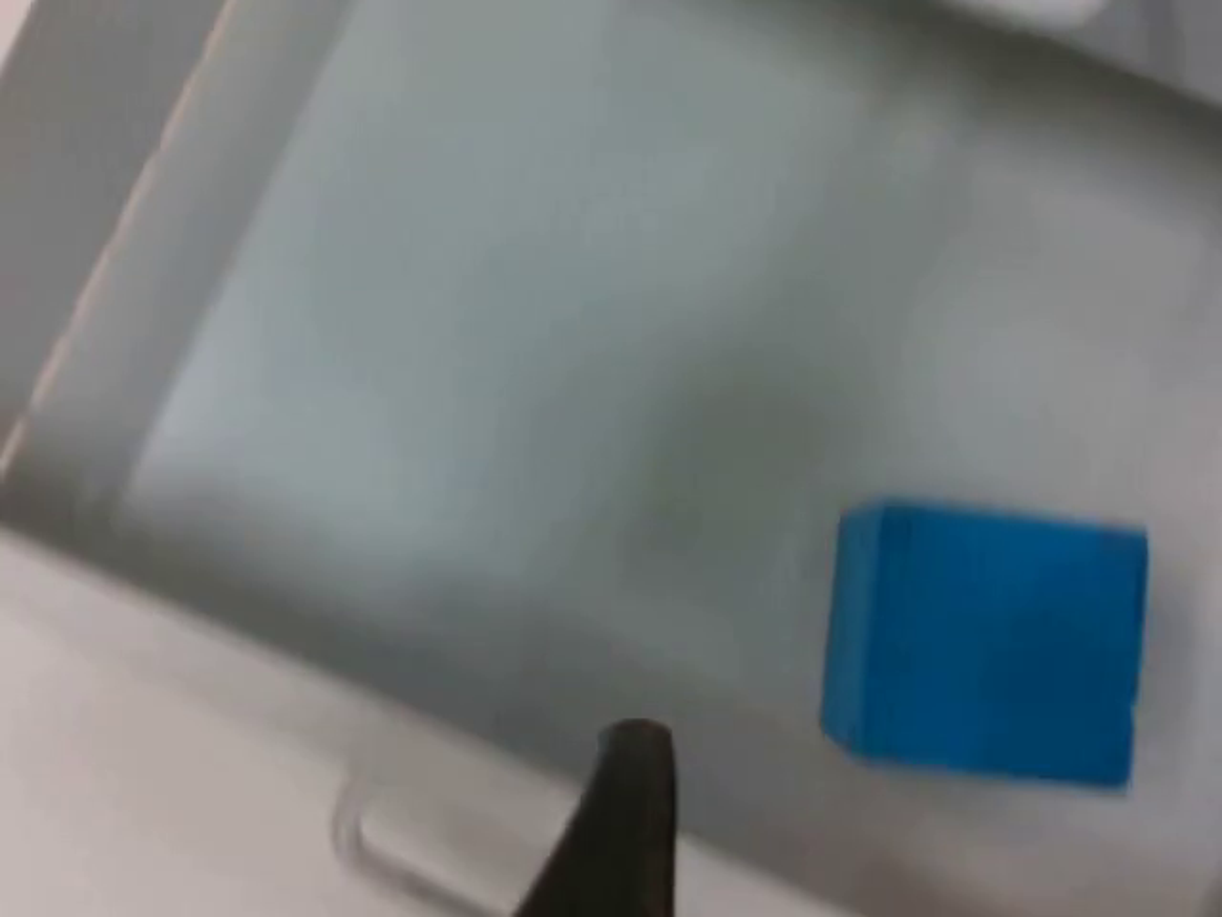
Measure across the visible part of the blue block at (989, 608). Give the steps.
Real size ≈ 5.0 cm
Endpoints: (972, 773), (999, 511)
Size in the image = sqrt((999 - 972)^2 + (773 - 511)^2) = 263 px
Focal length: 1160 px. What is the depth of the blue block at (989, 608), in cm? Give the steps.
Distance from the camera = focal length * real size / size in the image = 1160 * 5.0 / 263 = 22.1 cm
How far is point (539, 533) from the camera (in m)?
0.274
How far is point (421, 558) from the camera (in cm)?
27.2
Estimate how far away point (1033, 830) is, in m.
0.260
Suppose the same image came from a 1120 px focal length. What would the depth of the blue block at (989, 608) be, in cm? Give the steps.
Distance from the camera = focal length * real size / size in the image = 1120 * 5.0 / 263 = 21.3 cm
